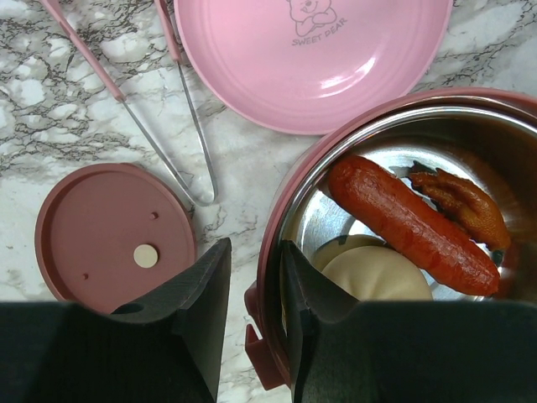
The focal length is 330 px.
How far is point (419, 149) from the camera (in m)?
0.154
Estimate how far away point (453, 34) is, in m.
0.259
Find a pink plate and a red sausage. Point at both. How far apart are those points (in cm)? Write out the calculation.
Pink plate: pixel (300, 66), depth: about 26.2 cm
Red sausage: pixel (364, 189), depth: about 14.2 cm
Difference across the image: about 10.5 cm
Depth difference = 26.2 - 14.2 = 12.0 cm
Straight-line distance = sqrt(difference across the image^2 + depth difference^2) = sqrt(10.5^2 + 12.0^2) = 15.9 cm
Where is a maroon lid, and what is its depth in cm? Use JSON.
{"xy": [106, 210], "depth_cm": 28.3}
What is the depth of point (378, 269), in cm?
14.8
